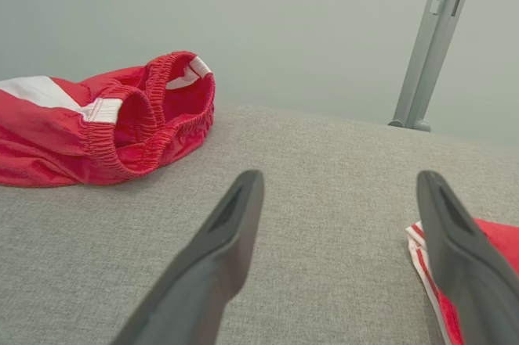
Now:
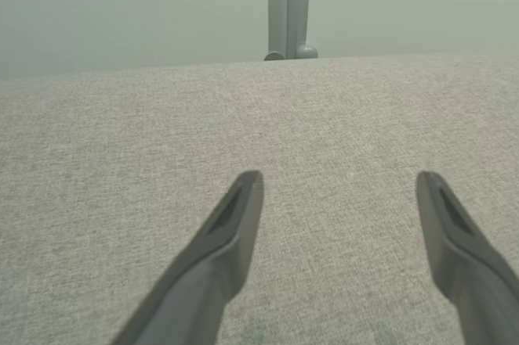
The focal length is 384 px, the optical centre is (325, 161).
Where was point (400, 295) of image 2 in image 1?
hidden
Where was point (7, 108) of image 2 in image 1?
[257, 122]
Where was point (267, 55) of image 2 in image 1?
[391, 122]
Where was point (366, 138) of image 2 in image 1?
[465, 189]
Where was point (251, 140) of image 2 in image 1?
[394, 172]
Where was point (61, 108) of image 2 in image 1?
[286, 129]
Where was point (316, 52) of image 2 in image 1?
[429, 127]
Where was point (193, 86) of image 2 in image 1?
[358, 134]
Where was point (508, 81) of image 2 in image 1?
out of view
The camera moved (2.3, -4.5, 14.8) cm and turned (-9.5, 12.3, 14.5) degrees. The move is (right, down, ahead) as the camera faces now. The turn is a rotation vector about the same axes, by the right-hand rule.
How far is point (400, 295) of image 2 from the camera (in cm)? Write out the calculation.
In image 1: hidden, so can't triangulate
Depth ≈ 15.3 cm
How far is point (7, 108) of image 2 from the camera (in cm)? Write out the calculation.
In image 1: (257, 122)
Lens distortion: too large to triangulate
Depth ≈ 23.7 cm
